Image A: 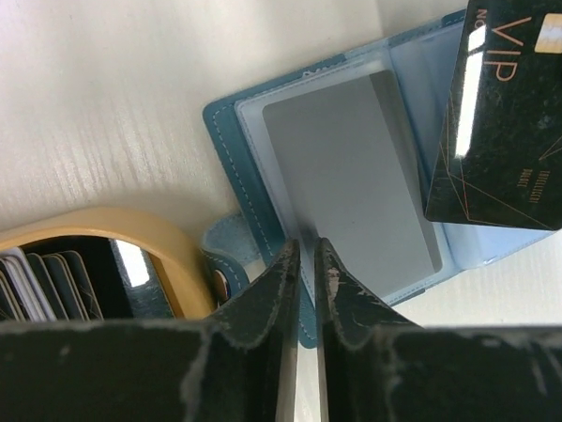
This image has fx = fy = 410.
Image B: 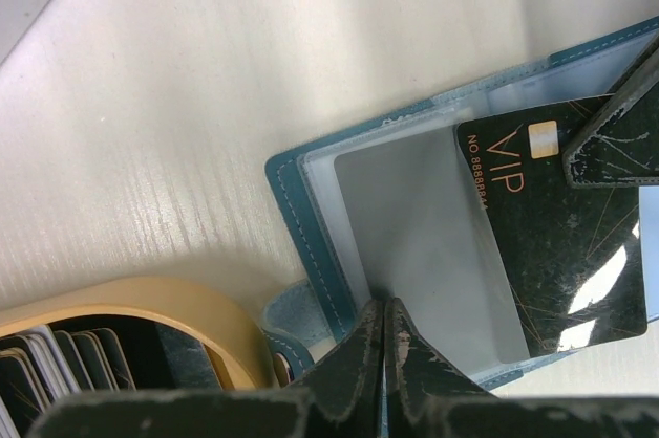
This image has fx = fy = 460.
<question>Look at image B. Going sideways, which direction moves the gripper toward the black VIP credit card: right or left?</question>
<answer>right</answer>
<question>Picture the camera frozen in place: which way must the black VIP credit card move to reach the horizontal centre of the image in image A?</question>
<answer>left</answer>
